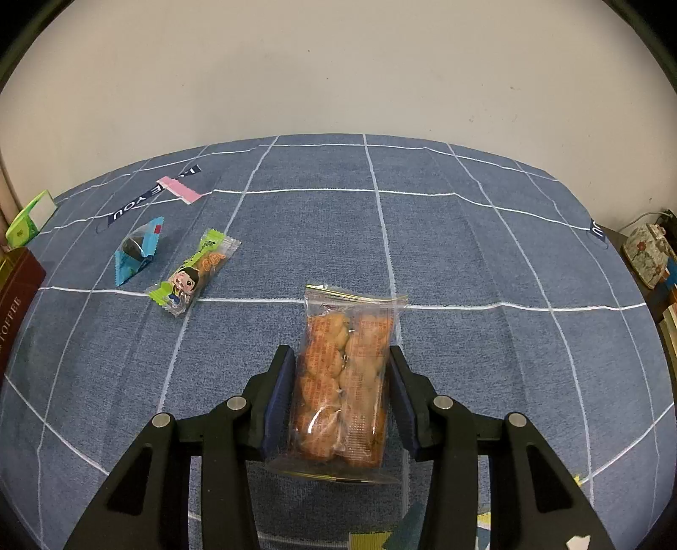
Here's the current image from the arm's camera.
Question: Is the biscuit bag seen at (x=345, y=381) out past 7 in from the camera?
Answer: no

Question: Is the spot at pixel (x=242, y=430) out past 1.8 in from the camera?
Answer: yes

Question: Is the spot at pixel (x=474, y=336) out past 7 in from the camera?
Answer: no

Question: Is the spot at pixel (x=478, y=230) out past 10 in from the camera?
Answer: no

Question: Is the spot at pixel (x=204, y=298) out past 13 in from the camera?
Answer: no

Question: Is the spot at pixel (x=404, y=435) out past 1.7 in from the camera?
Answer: yes

